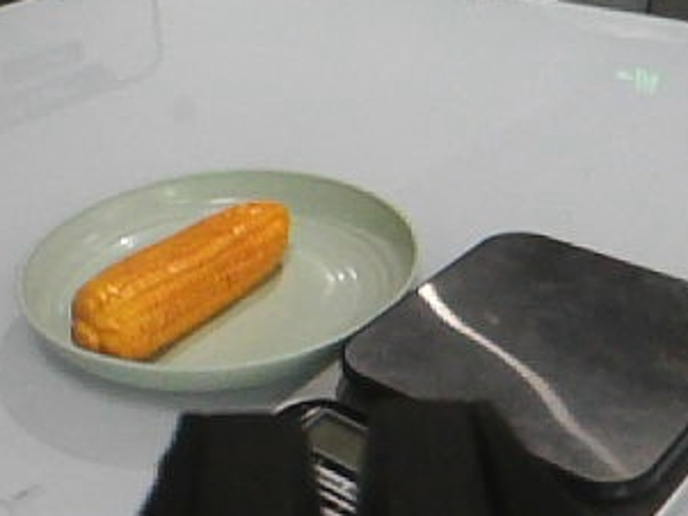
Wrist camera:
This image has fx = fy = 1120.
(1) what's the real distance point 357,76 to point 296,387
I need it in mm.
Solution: 408mm
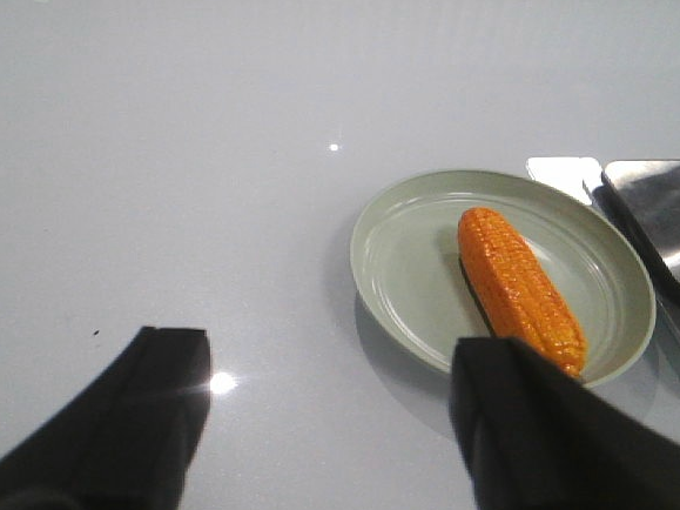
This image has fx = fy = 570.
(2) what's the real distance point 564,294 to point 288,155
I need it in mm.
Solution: 251mm
